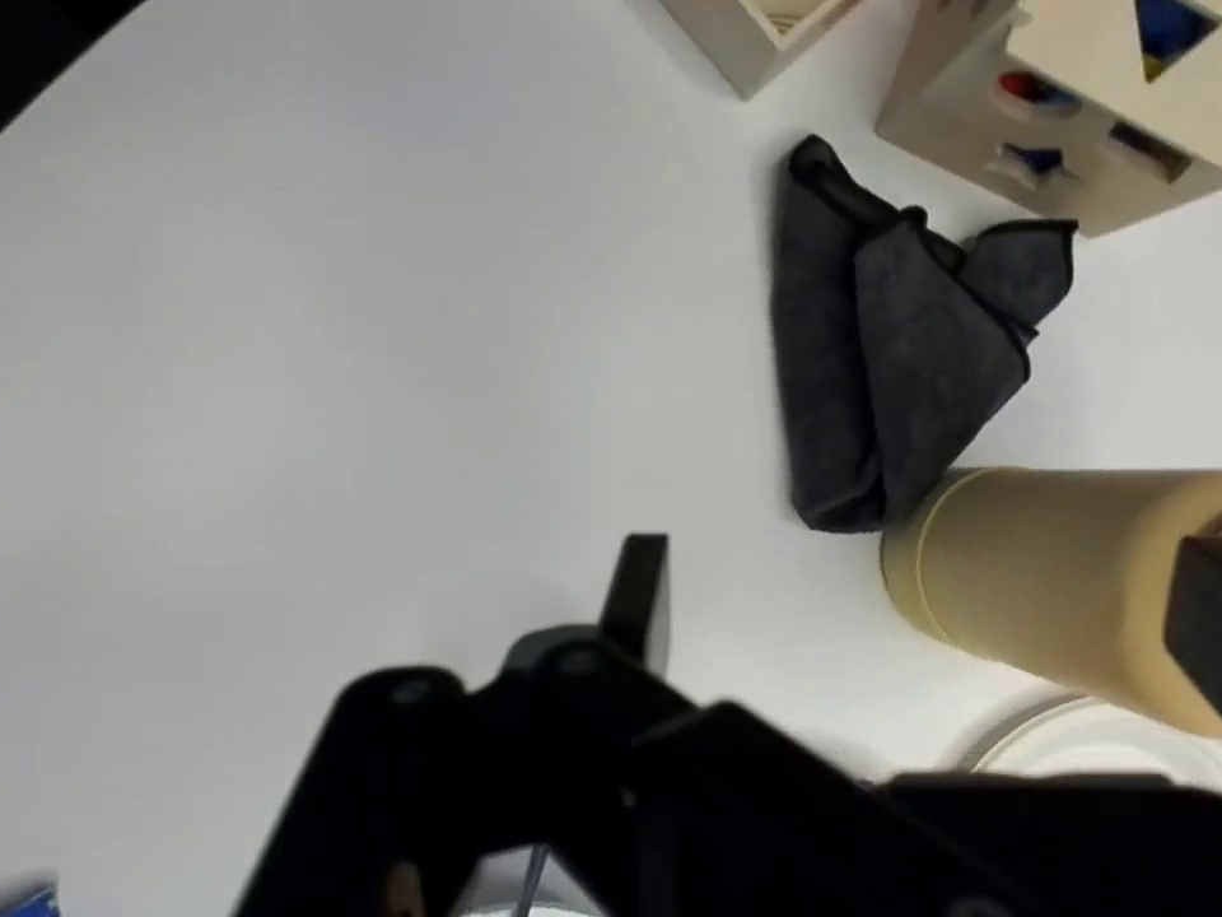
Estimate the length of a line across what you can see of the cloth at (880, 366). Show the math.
Physical size ~ 15.6 cm
Edges: (826, 530), (927, 228)
Size in pixels = sqrt((927 - 826)**2 + (530 - 228)**2) = 318 px
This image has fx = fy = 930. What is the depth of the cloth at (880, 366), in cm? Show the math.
Distance from the camera = focal length * physical size / size in pixels = 930 * 15.6 / 318 = 45.6 cm
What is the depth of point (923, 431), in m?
0.448
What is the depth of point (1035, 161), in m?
0.476
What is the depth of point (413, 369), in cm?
42.9
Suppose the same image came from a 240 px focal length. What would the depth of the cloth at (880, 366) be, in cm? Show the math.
Distance from the camera = focal length * physical size / size in pixels = 240 * 15.6 / 318 = 11.8 cm
